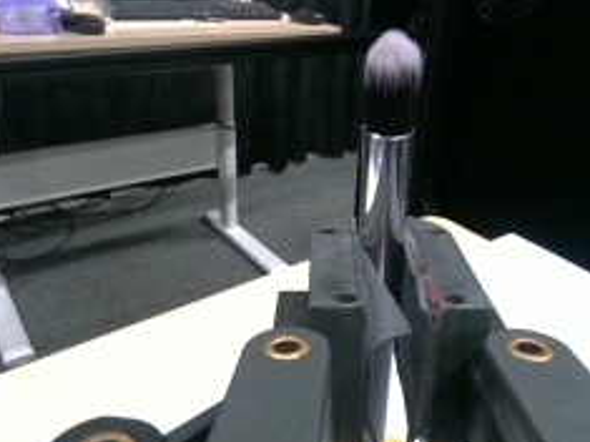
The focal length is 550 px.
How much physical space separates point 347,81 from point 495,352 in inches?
99.22

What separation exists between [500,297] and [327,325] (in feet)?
1.406

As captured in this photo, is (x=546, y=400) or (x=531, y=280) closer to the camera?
(x=546, y=400)

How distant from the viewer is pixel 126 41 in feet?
3.472

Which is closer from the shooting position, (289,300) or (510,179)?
(289,300)

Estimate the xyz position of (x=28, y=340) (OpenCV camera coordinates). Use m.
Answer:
(-0.655, 0.295, 1.363)

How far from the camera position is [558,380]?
0.063m

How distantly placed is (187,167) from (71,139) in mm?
348

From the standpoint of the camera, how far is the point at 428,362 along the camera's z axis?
3.08 inches

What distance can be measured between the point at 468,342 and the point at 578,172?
1.253 meters

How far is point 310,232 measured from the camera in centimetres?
198.0

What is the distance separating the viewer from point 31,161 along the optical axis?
1.513 metres

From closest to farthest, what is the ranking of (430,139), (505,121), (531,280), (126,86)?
(531,280)
(505,121)
(430,139)
(126,86)

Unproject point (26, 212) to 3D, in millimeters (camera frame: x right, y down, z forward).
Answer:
(-953, -30, 1984)

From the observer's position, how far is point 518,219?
1.344 metres

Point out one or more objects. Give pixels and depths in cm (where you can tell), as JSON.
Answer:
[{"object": "desk", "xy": [79, 43], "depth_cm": 100.8}, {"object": "brush", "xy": [390, 99]}]

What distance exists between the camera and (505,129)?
132.3 cm

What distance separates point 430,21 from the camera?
1.338m
